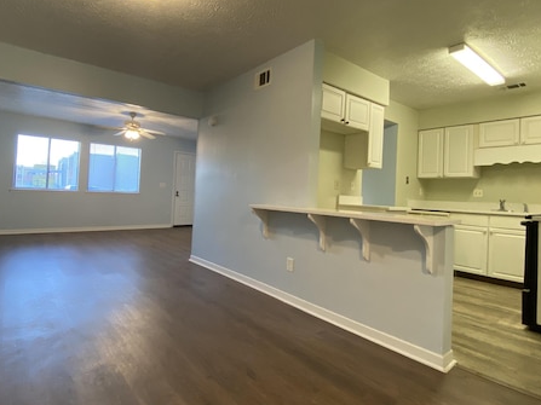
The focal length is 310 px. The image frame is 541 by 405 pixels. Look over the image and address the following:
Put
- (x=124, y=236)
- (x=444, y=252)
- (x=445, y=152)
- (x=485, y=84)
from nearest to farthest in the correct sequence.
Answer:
(x=444, y=252), (x=485, y=84), (x=445, y=152), (x=124, y=236)

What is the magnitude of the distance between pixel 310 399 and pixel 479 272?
3774mm

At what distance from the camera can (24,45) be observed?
3055 millimetres

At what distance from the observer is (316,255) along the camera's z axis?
2997mm

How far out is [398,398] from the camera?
6.07 ft

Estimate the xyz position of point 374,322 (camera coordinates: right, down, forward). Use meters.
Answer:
(0.81, 0.93, 2.56)

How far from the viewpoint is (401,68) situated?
3.58m

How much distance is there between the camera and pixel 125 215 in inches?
307

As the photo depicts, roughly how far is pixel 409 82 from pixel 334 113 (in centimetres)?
146

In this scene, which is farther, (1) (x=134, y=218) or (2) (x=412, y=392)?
(1) (x=134, y=218)

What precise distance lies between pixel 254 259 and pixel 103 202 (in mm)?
5499

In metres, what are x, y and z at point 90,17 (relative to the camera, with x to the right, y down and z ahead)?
(-1.57, -1.62, 2.53)

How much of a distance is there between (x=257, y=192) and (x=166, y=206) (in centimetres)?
555

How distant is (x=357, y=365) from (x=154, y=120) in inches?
230

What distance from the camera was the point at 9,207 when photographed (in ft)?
20.8

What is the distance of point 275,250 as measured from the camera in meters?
3.42

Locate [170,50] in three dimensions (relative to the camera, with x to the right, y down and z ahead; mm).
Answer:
(-1073, -1627, 3154)

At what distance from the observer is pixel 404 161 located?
5.22 meters

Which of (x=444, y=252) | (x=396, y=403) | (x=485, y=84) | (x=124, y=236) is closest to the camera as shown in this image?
(x=396, y=403)

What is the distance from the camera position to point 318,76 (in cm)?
298

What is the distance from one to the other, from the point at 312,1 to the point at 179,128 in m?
5.35

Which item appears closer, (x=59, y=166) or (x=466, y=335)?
(x=466, y=335)

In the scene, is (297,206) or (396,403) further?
(297,206)
